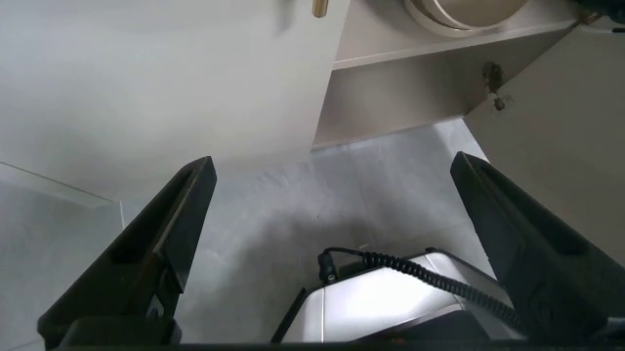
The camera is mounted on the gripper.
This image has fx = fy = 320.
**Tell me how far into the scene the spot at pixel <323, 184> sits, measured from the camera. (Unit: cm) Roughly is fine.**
77 cm

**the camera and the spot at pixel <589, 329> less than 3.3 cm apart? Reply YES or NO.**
NO

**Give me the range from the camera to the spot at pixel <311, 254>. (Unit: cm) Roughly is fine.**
73 cm

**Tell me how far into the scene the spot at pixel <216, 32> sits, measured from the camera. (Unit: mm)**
259 mm

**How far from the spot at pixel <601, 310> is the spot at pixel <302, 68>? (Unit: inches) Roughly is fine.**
13 in

